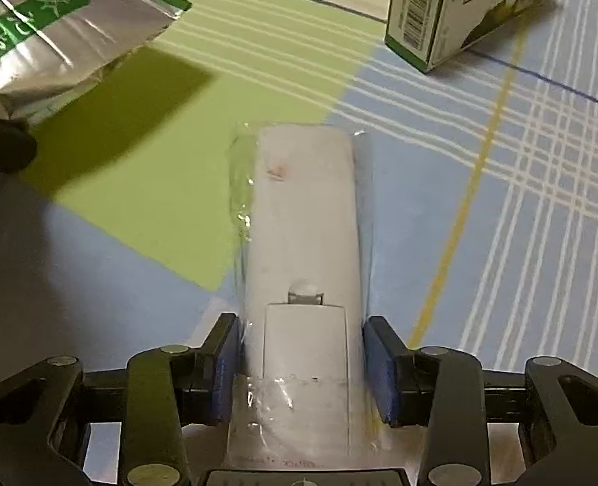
In this image, the depth of the spot at pixel column 252, row 80 is roughly 0.229 metres.
In this image, the depth of the spot at pixel column 562, row 16 is roughly 0.255 metres.
The depth of the spot at pixel column 508, row 100 is 0.223 metres.
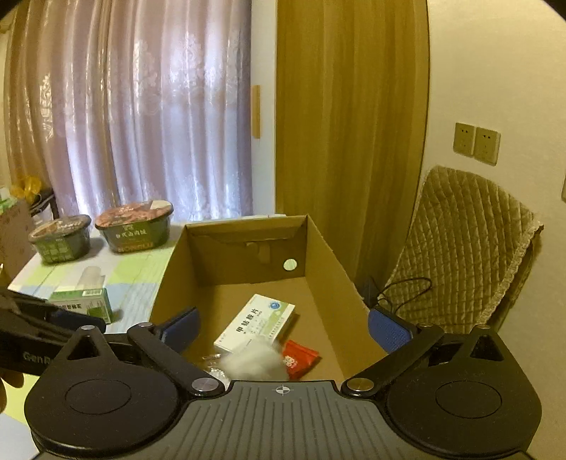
In this image, the depth of the spot at pixel column 173, row 284 is roughly 0.322 metres.
In this image, the depth of the spot at pixel column 270, row 257 is roughly 0.470 metres.
The depth of the spot at pixel column 463, row 433 is 0.033 metres.
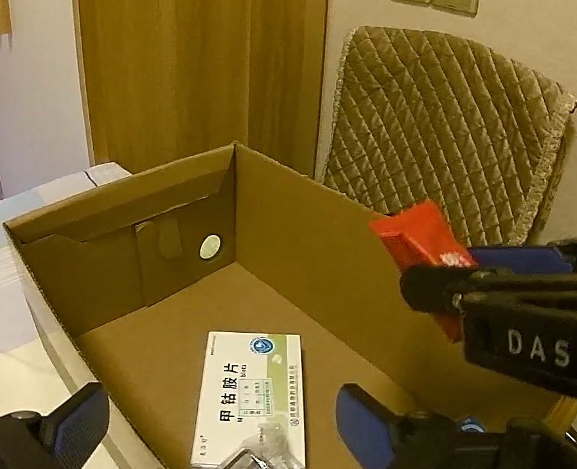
In this image, the depth of the spot at pixel column 173, row 438 is roughly 0.304 metres.
In this image, the depth of the spot at pixel column 83, row 132 is roughly 0.649 metres.
The depth of the spot at pixel column 265, row 432 is 0.287 metres.
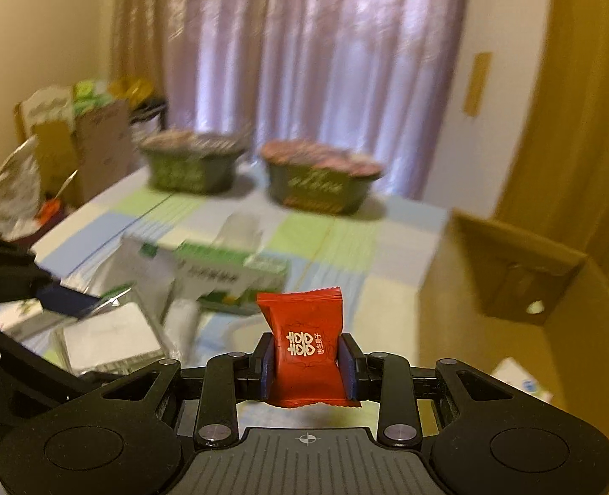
In this image, the depth of the spot at pixel column 405, row 101 is roughly 1.242 metres.
In this image, the depth of the spot at pixel column 371, row 304 is roughly 0.360 metres.
The depth of the spot at pixel column 318, row 41 is 1.189 metres.
